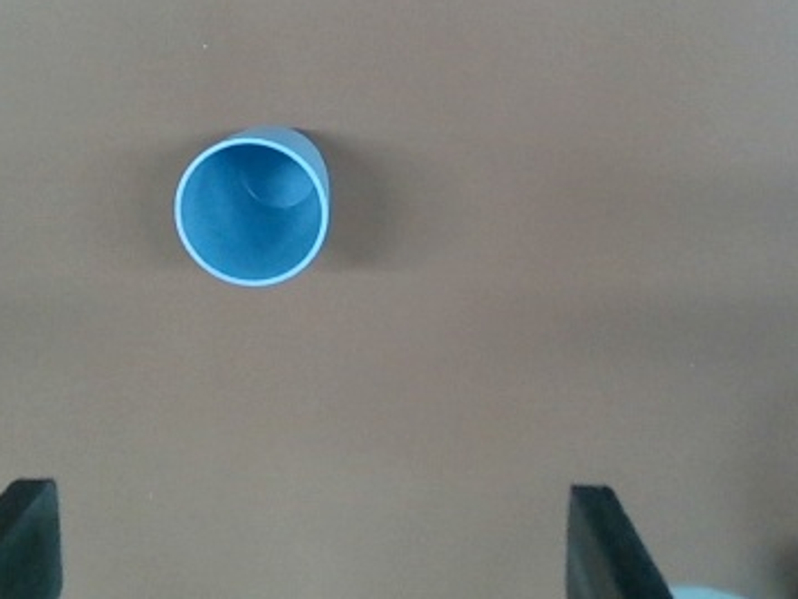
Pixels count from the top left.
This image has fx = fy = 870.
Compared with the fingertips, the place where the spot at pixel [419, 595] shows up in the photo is lower.
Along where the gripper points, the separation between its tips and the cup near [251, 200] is 376mm.
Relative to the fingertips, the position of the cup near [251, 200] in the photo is higher.
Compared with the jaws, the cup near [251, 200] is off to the left.
